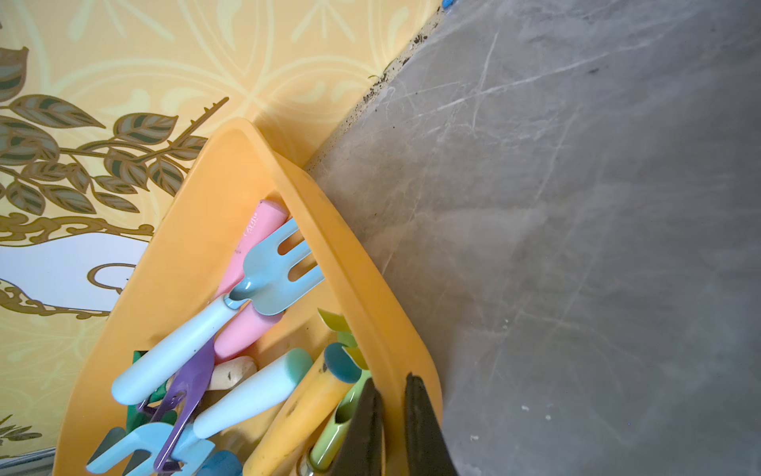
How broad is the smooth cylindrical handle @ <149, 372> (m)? 0.023 m.
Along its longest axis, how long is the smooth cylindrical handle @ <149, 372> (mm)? 102 mm.
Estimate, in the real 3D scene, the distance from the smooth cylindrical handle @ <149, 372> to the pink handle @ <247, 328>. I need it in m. 0.069 m.
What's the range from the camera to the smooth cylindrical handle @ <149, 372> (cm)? 18.9 cm.
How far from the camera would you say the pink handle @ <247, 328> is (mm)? 201 mm.
